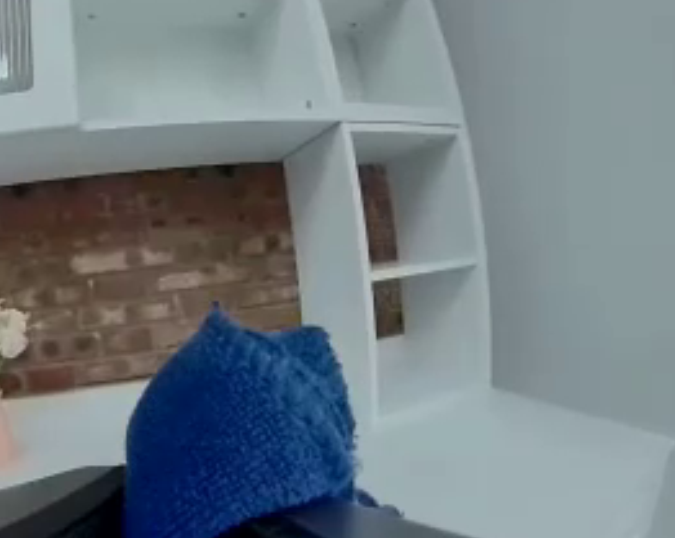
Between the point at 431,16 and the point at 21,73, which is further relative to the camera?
the point at 431,16

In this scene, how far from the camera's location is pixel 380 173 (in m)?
1.050

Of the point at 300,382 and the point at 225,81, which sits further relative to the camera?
the point at 225,81

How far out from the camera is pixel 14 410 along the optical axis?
1.757ft

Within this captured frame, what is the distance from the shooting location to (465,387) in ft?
2.734

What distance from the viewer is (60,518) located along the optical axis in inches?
2.20

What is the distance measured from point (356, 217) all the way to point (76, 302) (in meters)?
0.575

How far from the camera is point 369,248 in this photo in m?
1.032

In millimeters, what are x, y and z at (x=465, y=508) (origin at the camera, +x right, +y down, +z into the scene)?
(171, 276, 459)

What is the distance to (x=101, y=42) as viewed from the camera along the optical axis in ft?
2.136

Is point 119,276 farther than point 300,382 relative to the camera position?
Yes

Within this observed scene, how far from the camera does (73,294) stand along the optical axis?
672 mm

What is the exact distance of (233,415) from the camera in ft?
0.249

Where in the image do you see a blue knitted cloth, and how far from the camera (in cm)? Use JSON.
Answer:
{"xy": [225, 467], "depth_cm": 7.1}

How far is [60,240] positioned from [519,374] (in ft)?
3.140

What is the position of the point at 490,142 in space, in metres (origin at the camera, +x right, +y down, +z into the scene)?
(0.301, -0.233, 0.785)

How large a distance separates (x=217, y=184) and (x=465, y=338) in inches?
24.21

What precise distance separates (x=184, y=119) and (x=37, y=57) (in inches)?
8.95
